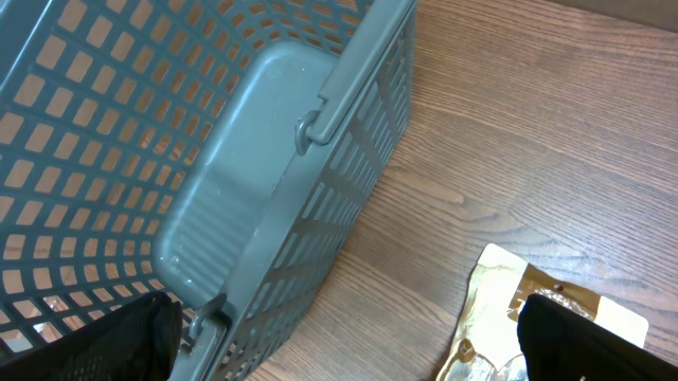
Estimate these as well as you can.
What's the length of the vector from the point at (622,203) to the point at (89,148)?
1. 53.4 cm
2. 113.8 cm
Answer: 1
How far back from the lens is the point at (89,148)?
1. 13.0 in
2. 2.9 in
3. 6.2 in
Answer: 1
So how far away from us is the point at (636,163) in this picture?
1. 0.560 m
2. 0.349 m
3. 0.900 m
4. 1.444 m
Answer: 2
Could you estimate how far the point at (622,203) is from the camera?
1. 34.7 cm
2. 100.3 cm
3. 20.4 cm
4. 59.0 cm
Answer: 1
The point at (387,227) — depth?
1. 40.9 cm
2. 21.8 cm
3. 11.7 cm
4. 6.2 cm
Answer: 1
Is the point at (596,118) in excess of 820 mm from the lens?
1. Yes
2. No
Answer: 2
